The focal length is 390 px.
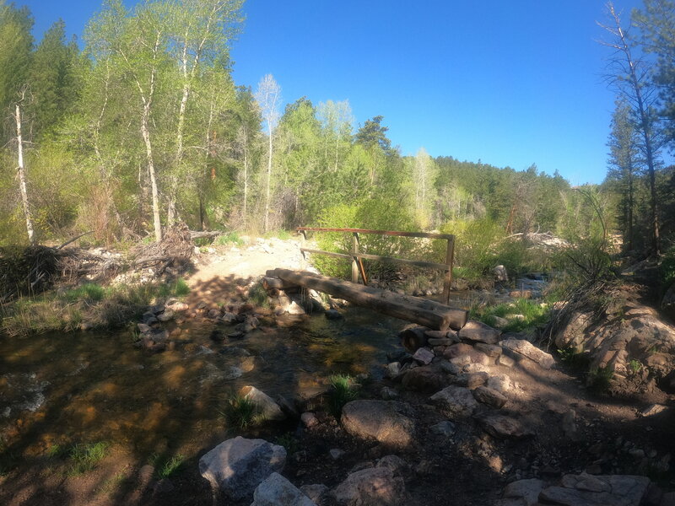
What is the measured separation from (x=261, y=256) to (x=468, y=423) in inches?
430

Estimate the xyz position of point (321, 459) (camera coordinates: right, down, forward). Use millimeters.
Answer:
(-144, 1810, 3404)

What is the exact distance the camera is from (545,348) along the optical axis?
16.2 feet

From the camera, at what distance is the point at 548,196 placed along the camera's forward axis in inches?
2109

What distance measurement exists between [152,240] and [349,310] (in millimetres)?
8453

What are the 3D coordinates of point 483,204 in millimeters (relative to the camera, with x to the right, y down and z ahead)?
(25490, -8497, 67938)

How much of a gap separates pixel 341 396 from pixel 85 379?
3.91 meters

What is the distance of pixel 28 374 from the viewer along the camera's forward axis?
5.73 metres

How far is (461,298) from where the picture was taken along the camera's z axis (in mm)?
11766

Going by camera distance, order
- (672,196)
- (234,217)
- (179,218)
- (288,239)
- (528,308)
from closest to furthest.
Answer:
(528,308)
(672,196)
(179,218)
(288,239)
(234,217)

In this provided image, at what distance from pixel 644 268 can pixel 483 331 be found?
7.87 ft

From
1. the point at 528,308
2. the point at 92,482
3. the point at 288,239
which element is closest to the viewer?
the point at 92,482

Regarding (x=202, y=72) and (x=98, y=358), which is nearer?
(x=98, y=358)

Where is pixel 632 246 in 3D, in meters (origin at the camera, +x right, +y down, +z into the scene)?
(10.17, -0.22, 13.38)

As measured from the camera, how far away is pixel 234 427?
4160 mm

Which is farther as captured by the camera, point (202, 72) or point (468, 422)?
point (202, 72)

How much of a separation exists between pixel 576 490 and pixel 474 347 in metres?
3.04

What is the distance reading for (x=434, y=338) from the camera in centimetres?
580

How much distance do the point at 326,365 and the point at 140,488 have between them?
3.39m

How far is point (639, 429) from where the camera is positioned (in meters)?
2.96

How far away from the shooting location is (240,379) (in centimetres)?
573

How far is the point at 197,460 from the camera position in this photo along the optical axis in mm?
3660

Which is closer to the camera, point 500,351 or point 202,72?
point 500,351
